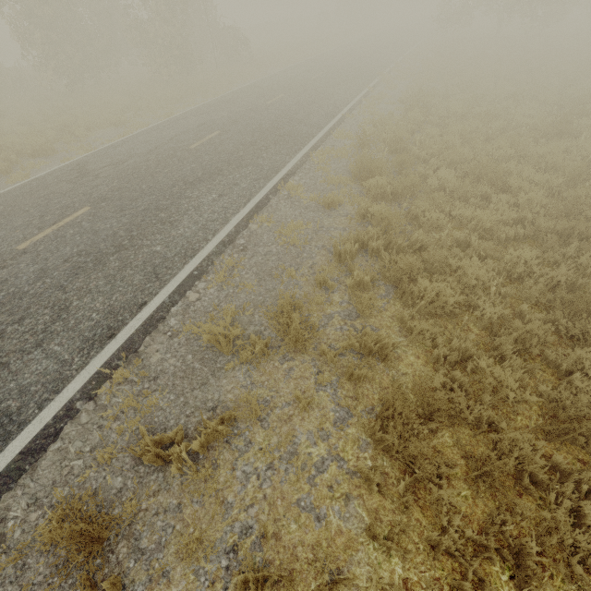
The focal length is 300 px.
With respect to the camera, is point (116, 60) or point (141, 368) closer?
point (141, 368)

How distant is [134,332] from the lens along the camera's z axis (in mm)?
4477

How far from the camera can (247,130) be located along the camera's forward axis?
1080 cm

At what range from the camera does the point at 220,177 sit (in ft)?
26.5

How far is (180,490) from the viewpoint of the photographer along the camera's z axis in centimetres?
310

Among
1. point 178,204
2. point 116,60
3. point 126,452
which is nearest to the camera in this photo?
point 126,452

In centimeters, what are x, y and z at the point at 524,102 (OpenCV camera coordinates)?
(906, -760, 1166)

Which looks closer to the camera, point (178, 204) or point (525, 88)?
point (178, 204)

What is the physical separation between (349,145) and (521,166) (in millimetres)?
4976

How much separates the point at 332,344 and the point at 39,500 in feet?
12.3

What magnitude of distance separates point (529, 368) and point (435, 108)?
39.9 feet

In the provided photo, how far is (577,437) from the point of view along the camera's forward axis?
2998mm

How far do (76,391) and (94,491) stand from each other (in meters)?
1.30

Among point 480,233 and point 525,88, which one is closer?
point 480,233

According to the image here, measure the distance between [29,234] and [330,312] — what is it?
6712 millimetres

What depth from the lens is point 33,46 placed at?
16.2 m

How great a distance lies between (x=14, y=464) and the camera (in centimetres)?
325

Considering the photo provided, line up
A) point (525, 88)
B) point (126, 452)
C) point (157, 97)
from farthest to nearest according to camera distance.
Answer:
point (157, 97)
point (525, 88)
point (126, 452)

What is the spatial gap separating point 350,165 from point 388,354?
228 inches

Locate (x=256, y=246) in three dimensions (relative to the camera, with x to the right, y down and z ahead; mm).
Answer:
(-816, -1027, 6145)

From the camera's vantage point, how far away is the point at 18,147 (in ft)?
35.0

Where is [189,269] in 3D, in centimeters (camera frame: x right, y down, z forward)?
(-196, -49, 546)
